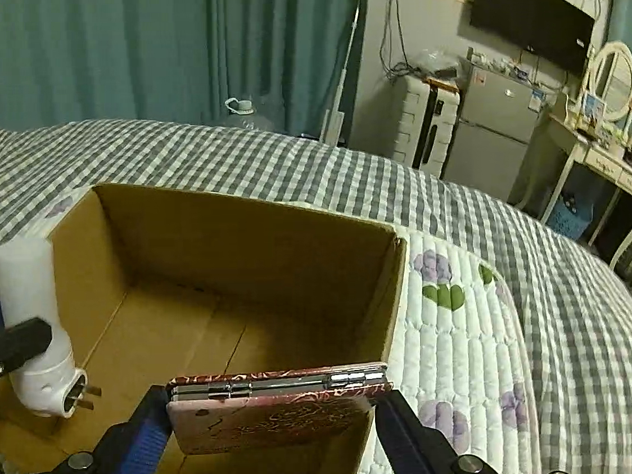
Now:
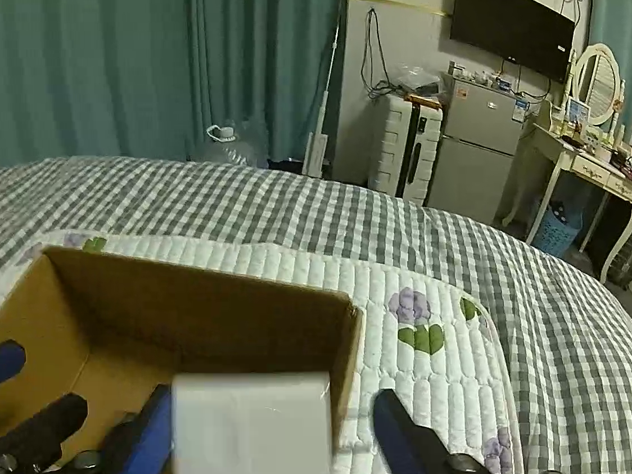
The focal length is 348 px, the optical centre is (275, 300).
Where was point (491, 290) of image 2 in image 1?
[506, 260]
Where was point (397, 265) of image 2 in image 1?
[420, 229]
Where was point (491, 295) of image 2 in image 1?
[506, 264]
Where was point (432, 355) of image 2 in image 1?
[453, 311]
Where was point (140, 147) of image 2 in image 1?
[157, 117]
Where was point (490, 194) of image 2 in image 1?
[503, 181]
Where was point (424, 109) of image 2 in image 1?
[441, 92]
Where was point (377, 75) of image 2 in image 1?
[396, 57]
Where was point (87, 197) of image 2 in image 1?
[117, 156]
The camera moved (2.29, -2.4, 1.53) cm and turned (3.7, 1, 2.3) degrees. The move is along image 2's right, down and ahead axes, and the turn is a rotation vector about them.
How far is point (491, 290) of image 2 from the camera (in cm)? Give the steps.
Match in image 1: (506, 260)
Lens distortion: too large to triangulate
Estimated depth ≈ 31.8 cm
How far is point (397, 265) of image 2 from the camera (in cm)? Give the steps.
Match in image 1: (420, 229)
Lens distortion: too large to triangulate
Estimated depth ≈ 34.0 cm
